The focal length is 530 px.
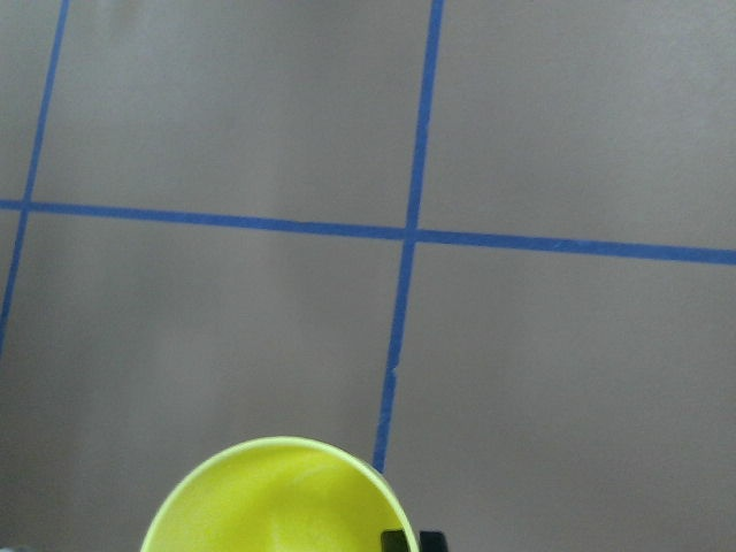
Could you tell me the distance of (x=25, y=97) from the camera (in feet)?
1.76

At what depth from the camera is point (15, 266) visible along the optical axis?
521mm

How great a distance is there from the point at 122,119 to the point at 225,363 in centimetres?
25.9

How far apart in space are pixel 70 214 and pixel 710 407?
0.56 metres

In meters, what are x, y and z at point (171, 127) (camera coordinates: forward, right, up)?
(0.491, -0.182, 0.136)

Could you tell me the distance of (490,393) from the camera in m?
0.38

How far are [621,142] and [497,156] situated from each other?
87mm

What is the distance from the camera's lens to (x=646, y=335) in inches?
14.22

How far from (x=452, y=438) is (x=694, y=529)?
162mm

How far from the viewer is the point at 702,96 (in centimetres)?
36.9

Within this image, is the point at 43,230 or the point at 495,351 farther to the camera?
the point at 43,230

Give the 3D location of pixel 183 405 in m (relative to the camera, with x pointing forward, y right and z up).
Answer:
(0.452, -0.158, -0.112)

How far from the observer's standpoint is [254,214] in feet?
1.49

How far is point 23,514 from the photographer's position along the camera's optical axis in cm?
48.3

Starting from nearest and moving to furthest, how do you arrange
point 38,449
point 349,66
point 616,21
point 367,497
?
1. point 367,497
2. point 616,21
3. point 349,66
4. point 38,449

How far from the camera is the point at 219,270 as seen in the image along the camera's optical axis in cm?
45.8

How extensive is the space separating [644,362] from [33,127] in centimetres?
58.8

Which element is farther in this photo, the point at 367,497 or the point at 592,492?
the point at 592,492

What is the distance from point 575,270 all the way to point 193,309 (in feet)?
1.02

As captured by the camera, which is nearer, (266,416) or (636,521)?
(636,521)

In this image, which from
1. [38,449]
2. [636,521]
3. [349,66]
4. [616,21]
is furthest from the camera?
[38,449]

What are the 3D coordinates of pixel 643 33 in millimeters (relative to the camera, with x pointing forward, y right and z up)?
(385, 200, 175)

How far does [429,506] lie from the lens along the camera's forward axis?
15.19 inches
